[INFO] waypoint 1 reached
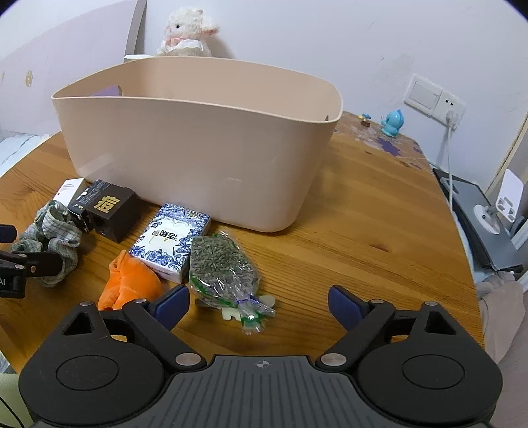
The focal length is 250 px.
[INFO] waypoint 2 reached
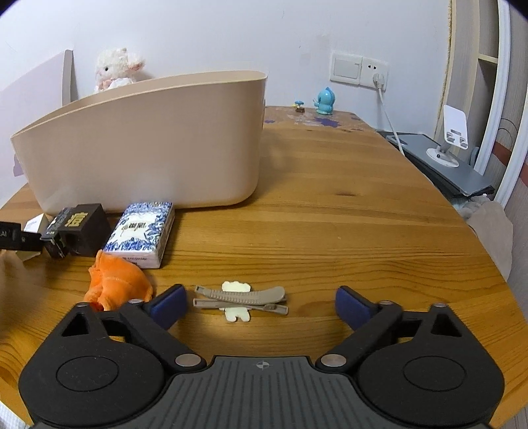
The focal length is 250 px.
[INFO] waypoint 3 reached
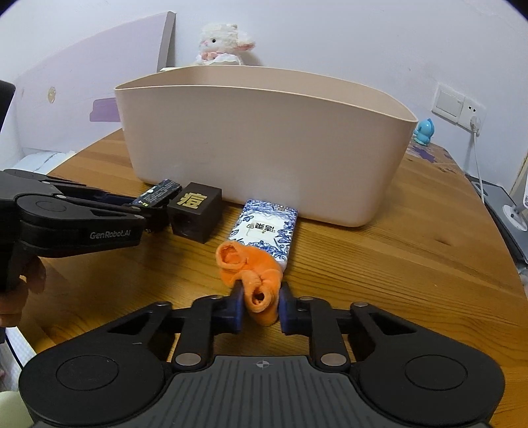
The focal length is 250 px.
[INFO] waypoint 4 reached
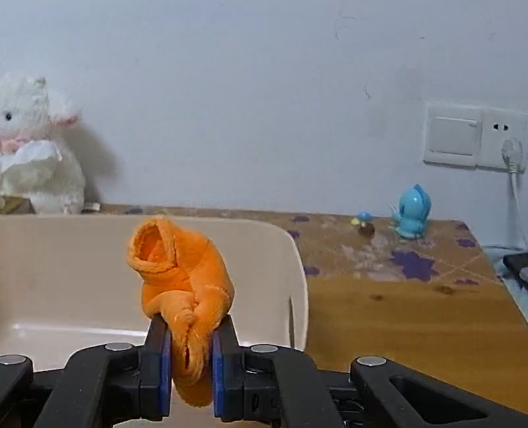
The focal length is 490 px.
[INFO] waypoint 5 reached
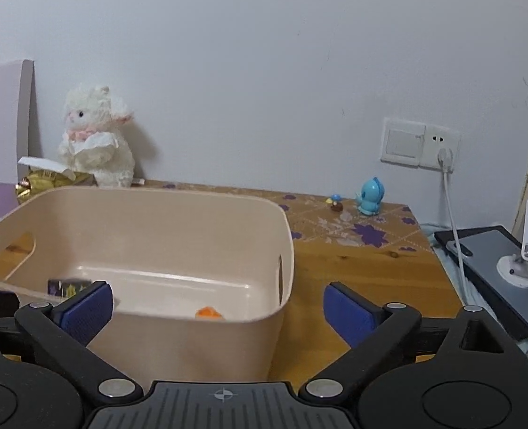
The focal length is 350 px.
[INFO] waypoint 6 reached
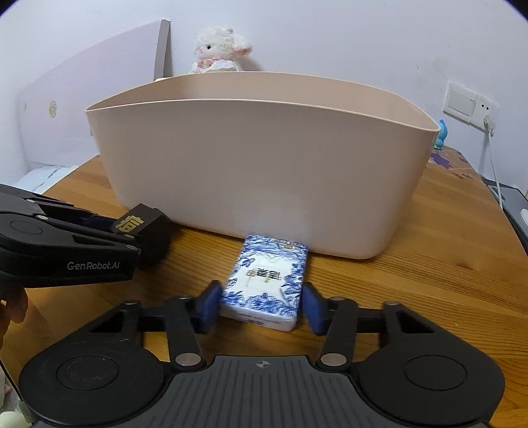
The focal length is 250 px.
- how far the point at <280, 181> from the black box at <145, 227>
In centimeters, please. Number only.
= 10.6
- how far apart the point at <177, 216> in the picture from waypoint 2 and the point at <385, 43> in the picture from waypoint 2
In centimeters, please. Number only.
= 70.8
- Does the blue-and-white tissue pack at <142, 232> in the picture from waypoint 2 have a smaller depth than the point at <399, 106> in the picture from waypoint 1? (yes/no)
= yes
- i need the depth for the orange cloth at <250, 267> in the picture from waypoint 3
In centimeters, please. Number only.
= 14.7
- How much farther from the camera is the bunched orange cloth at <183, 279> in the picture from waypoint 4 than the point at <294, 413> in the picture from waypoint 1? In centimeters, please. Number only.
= 10.2
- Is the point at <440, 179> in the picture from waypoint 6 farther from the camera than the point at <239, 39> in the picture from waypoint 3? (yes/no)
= no
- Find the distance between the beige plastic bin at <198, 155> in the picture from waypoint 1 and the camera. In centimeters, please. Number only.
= 16.8
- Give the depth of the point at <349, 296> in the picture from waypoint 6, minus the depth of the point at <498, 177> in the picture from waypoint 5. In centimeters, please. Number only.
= -50.4
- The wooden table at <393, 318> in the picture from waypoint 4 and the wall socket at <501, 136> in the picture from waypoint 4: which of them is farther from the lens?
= wall socket
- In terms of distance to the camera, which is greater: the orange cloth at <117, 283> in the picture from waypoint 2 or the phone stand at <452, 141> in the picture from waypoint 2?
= phone stand
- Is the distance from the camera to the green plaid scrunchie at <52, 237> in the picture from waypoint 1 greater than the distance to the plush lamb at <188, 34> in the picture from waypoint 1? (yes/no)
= no
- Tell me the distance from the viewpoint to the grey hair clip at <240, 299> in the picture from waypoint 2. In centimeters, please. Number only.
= 14.9
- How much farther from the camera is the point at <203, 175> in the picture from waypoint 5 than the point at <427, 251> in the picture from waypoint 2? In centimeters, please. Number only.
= 54.2
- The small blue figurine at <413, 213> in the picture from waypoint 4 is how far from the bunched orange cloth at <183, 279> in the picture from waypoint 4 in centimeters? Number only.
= 55.3
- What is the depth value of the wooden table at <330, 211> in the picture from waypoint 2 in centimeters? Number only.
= 23.5
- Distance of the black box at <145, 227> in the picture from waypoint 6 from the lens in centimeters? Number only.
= 17.3
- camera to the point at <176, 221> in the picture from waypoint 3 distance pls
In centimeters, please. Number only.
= 19.8
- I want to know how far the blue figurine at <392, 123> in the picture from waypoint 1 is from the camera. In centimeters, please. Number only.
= 48.3
